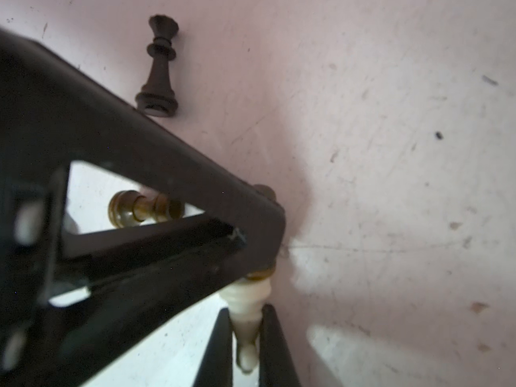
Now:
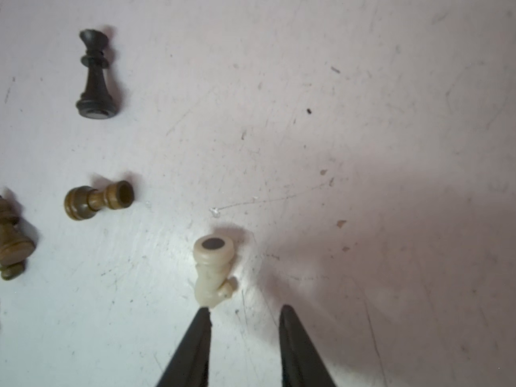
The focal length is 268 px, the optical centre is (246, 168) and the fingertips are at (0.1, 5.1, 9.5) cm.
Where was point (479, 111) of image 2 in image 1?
out of view
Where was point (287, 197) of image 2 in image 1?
[391, 251]
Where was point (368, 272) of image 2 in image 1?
out of view
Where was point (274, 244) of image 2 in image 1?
[364, 313]
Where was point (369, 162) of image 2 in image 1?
out of view
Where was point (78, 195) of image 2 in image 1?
[124, 200]
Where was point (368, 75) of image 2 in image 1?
out of view
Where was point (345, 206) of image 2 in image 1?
[488, 282]
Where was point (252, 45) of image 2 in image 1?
[359, 40]
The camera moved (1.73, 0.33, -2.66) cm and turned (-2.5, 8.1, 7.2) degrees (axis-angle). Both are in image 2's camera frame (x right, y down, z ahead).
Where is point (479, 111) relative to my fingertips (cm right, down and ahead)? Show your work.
Same point in image 1: out of view, so can't triangulate
Estimated depth ≈ 9.4 cm
Right of the camera ≈ 8.2 cm
Down from the camera ≈ -1.8 cm
Offset = (right, down, depth) − fingertips = (8.2, -1.8, 9.4) − (0.1, 5.1, 9.5) = (8.1, -6.9, -0.1) cm
Would closing now pinch that exact spot? no
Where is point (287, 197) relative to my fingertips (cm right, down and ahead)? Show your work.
Same point in image 1: (391, 251)
Lens distortion: small
With the camera's turn undone = (391, 251) rotated by (2.5, -8.1, -7.2) degrees = (352, 218)
Disparity in x = 352 − 287 = 65 px
Pixels from centre = 352 − 246 = 106 px
Depth = (focal length × move right − pixels from centre × move ahead) ÷ disparity = (268 × 1.73 − 106 × (-2.66)) ÷ 65 = (463.64 − (-281.96)) ÷ 65 = 745.6 ÷ 65 = 11.5 cm
Right of the camera = (x − centre x) × depth ÷ focal length = (287 − 246) × 11.5 ÷ 268 = 1.8 cm
Down from the camera = (y − centre y) × depth ÷ focal length = (197 − 168) × 11.5 ÷ 268 = 1.2 cm
Offset = (right, down, depth) − fingertips = (1.8, 1.2, 11.5) − (0.1, 5.1, 9.5) = (1.7, -3.9, 2.0) cm
Would closing now pinch that exact spot? no
